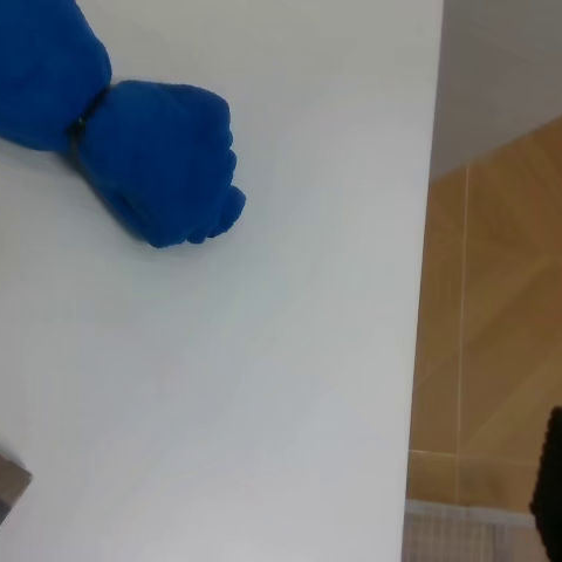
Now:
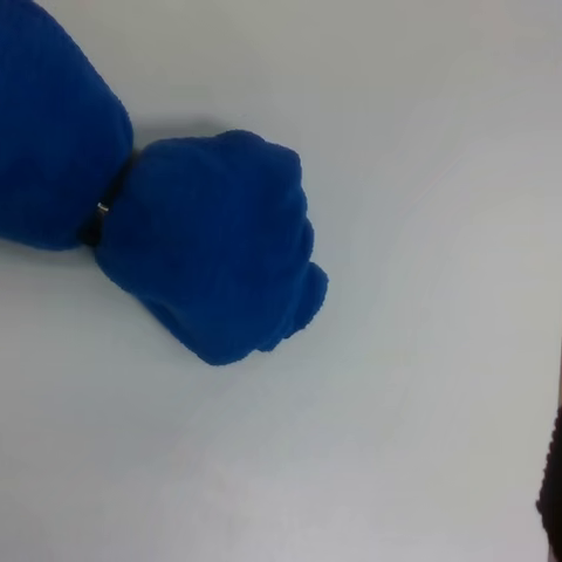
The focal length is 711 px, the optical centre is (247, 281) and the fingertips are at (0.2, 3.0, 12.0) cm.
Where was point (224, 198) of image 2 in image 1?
[175, 120]
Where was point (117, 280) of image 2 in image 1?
[91, 172]
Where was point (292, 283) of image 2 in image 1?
[218, 190]
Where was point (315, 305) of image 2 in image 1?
[235, 214]
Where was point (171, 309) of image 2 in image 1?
[128, 198]
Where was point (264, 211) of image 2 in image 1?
[202, 135]
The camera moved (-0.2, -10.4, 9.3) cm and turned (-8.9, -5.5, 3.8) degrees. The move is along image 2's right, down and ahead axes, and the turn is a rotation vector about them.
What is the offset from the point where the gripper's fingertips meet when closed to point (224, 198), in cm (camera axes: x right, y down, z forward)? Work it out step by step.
Same point in image 1: (175, 120)
Lens distortion: small
With the camera's turn undone = (175, 120) rotated by (8.9, 5.5, -3.8) degrees = (227, 3)
Disparity in y = 3 - 198 = -195 px
Pixels from centre = 3 - 281 = -278 px
Depth = (focal length * move down - pixels from centre * move ahead) / disparity = (711 * (-10.4) - (-278) * 9.3) / (-195) = (-7394.4 - (-2585.4)) / (-195) = -4809 / (-195) = 24.7 cm
Right of the camera = (x - centre x) * depth / focal length = (224 - 247) * 24.7 / 711 = -0.8 cm
Down from the camera = (y - centre y) * depth / focal length = (198 - 281) * 24.7 / 711 = -2.9 cm
Offset = (right, down, depth) - fingertips = (-0.8, -2.9, 24.7) - (0.2, 3.0, 12.0) = (-1.0, -5.9, 12.7) cm
Would closing now pinch that exact spot? no
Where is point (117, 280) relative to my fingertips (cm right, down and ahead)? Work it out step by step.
Same point in image 1: (91, 172)
Lens distortion: small
With the camera's turn undone = (91, 172) rotated by (8.9, 5.5, -3.8) degrees = (146, 67)
Disparity in y = 67 - 280 = -213 px
Pixels from centre = 67 - 281 = -214 px
Depth = (focal length * move down - pixels from centre * move ahead) / disparity = (711 * (-10.4) - (-214) * 9.3) / (-213) = (-7394.4 - (-1990.2)) / (-213) = -5404.2 / (-213) = 25.4 cm
Right of the camera = (x - centre x) * depth / focal length = (117 - 247) * 25.4 / 711 = -4.6 cm
Down from the camera = (y - centre y) * depth / focal length = (280 - 281) * 25.4 / 711 = 0.0 cm
Offset = (right, down, depth) - fingertips = (-4.6, 0.0, 25.4) - (0.2, 3.0, 12.0) = (-4.8, -3.0, 13.4) cm
Would closing now pinch that exact spot? no
